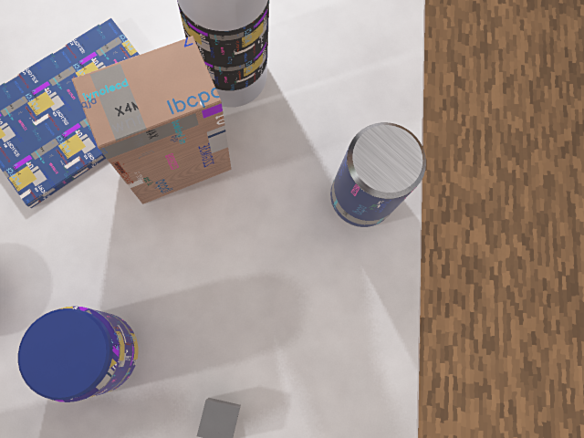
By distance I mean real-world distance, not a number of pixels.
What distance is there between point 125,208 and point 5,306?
14.3 cm

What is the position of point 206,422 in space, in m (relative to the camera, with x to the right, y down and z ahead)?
(-0.075, 0.179, 0.513)

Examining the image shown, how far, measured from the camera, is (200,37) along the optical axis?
48.5 cm

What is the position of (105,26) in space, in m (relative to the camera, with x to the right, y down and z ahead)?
(-0.194, -0.201, 0.610)

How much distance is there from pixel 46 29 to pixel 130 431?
0.418 metres

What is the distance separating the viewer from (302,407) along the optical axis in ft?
1.805

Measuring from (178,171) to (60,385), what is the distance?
0.675 ft

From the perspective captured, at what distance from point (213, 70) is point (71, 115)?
0.161 m

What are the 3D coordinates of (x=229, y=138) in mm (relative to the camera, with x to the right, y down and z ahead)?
(-64, -83, 604)

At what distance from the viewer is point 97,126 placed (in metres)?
0.423

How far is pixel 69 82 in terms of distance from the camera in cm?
59.4

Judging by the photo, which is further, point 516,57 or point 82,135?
point 516,57

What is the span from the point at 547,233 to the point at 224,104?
4.019ft

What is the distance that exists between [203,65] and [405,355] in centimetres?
32.9

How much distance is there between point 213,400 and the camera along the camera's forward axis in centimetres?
53.4

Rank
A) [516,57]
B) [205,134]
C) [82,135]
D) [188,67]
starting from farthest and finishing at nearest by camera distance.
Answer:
[516,57] > [82,135] > [205,134] > [188,67]

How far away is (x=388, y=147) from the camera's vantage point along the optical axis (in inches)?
18.97

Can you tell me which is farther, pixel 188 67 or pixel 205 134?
pixel 205 134

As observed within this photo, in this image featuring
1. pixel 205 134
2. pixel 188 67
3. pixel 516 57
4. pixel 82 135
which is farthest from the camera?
pixel 516 57

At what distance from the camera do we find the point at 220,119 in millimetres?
465

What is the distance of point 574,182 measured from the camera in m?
1.596

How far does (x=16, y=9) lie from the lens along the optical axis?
622 mm
